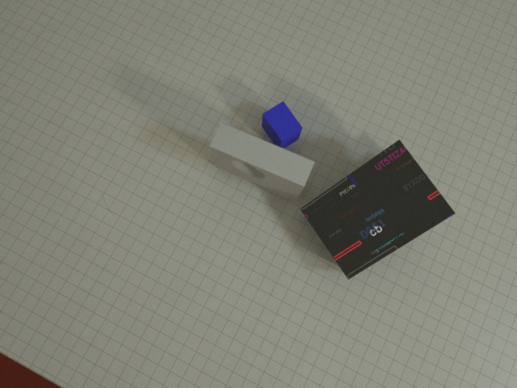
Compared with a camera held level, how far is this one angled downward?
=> About 78 degrees.
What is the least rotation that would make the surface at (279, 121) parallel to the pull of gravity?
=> About 90 degrees.
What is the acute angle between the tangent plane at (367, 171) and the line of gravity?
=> About 67 degrees.
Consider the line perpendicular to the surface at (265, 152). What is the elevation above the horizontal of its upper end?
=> About 90 degrees.
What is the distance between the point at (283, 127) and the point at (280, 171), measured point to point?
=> About 60 millimetres.
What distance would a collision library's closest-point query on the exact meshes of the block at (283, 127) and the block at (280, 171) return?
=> About 17 millimetres.
